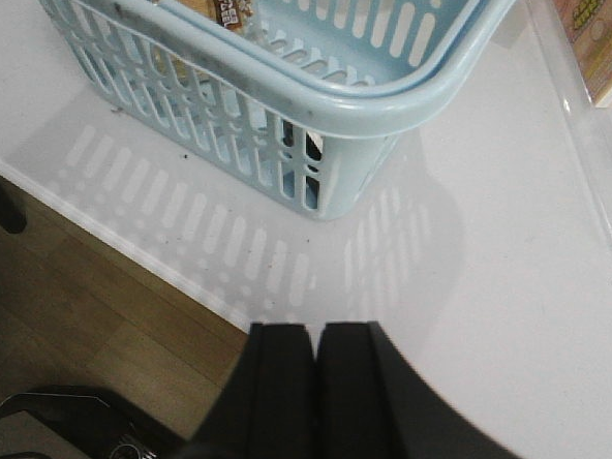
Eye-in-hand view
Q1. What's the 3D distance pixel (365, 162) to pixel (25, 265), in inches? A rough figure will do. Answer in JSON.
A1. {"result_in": 45}

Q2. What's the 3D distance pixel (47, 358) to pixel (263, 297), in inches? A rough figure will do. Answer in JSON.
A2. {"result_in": 37}

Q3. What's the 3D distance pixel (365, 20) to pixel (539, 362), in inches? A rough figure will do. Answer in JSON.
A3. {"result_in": 12}

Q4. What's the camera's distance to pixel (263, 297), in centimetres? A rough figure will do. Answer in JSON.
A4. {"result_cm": 38}

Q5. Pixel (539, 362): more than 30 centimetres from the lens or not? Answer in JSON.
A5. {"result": true}

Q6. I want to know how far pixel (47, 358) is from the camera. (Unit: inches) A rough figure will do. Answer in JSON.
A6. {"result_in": 44}

